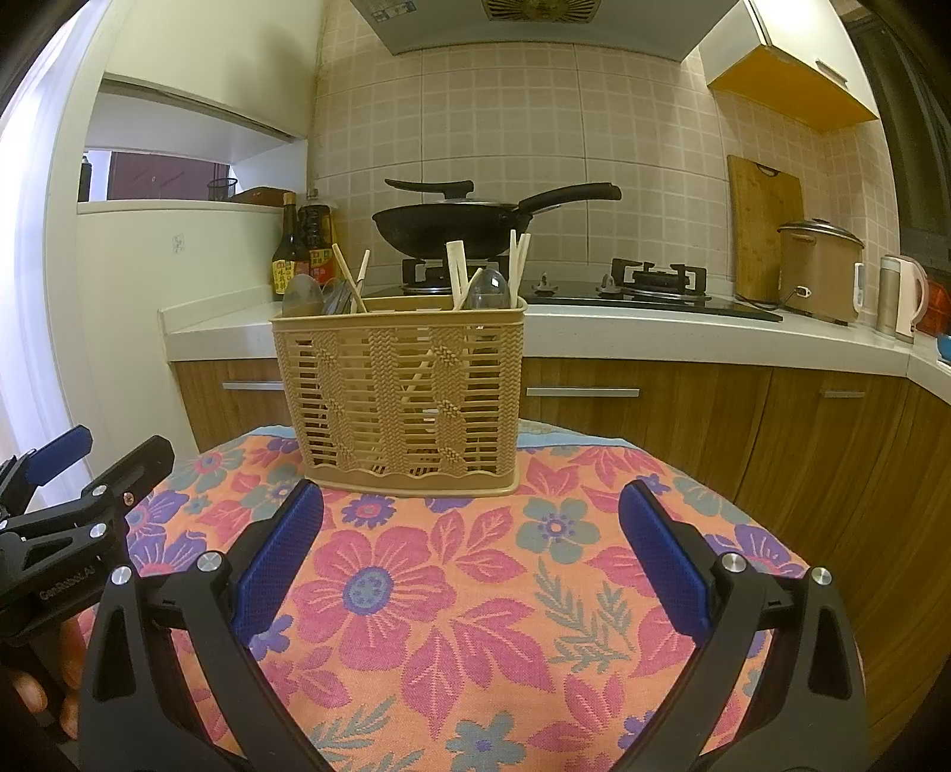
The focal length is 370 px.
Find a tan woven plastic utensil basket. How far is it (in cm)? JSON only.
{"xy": [404, 395], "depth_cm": 24.9}
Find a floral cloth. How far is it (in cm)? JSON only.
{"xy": [437, 633], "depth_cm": 16.3}
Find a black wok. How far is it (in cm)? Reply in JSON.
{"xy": [421, 231], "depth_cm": 59.3}
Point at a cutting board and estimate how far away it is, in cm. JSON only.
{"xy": [758, 205], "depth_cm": 74.4}
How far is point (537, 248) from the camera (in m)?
0.927
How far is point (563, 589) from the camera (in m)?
0.189
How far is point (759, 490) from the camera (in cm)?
46.5
